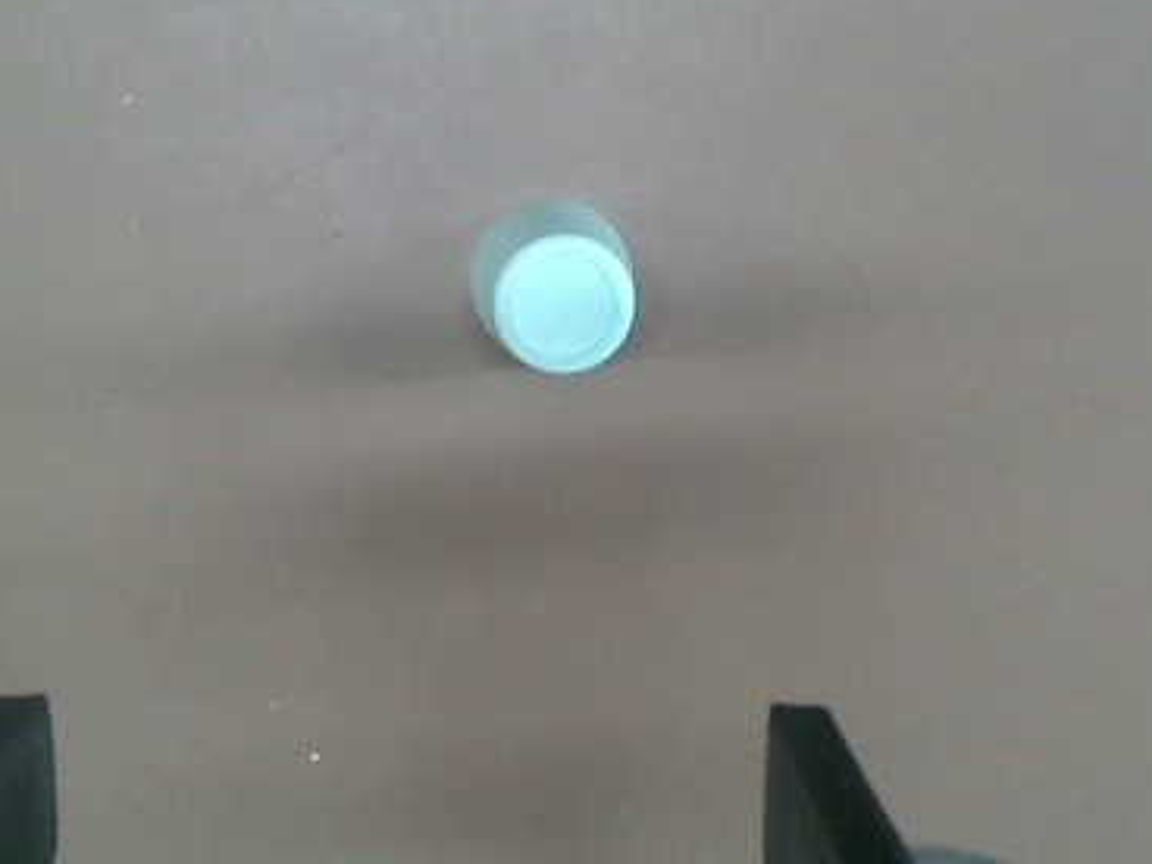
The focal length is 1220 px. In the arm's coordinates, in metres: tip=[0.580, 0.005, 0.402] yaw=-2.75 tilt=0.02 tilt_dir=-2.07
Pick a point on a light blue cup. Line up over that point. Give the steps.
Light blue cup: pixel (552, 270)
Spot straight below the gripper: (457, 333)
Error right in the picture ≈ 0.038 m
Error up in the picture ≈ 0.037 m
Picture right, in the arm's axes = (cos(yaw), sin(yaw)) = (cos(-2.75), sin(-2.75)) = (-0.924, -0.382)
Picture up, in the arm's axes = (-sin(yaw), cos(yaw)) = (0.382, -0.924)
Move = error right × picture right + error up × picture up = 0.038 × (-0.924, -0.382) + 0.037 × (0.382, -0.924) = (-0.021, -0.049) m
Target = tip + move = (0.580, 0.005) + (-0.021, -0.049) = (0.559, -0.044) m
Length of the move = √((-0.021)² + (-0.049)²) = 0.053 m
Lined up before moving (within 0.02 m)? 0.053 ≥ 0.02, so no
